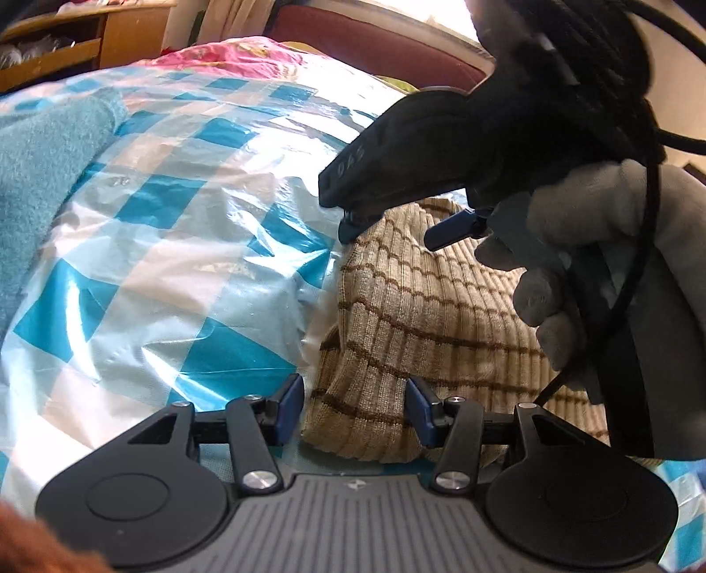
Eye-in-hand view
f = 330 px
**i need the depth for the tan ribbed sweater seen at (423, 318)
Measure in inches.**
7.2 in

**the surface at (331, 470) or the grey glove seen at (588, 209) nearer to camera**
the grey glove seen at (588, 209)

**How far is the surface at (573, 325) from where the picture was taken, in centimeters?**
9.3 cm

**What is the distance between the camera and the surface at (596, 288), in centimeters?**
8.2 cm

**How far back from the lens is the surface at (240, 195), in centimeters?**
22.1 cm

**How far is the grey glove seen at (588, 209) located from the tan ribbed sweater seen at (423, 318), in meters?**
0.119 m

